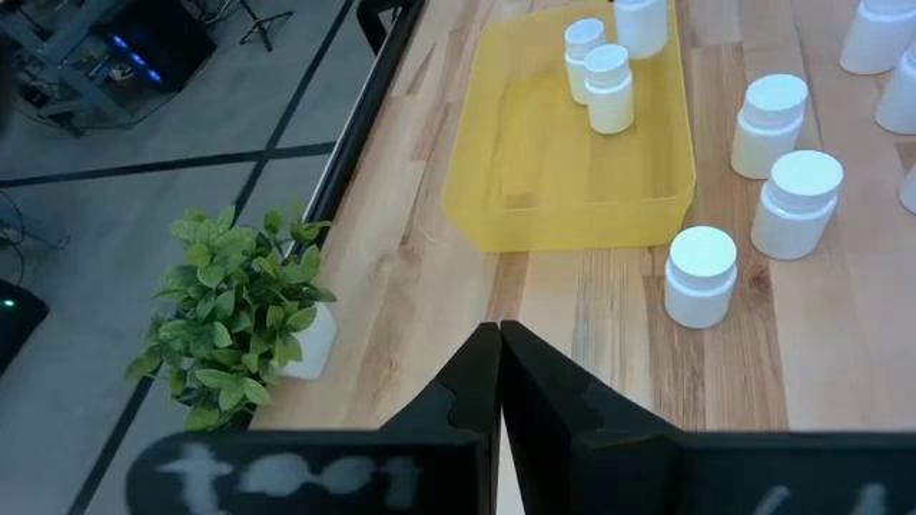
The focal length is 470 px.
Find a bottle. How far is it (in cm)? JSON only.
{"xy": [770, 115], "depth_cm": 31.1}
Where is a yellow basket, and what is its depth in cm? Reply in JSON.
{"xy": [558, 186], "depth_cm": 42.4}
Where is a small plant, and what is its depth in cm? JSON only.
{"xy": [244, 292], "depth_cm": 32.0}
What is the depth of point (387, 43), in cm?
63.9
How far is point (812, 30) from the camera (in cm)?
41.7
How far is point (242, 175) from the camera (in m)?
2.02
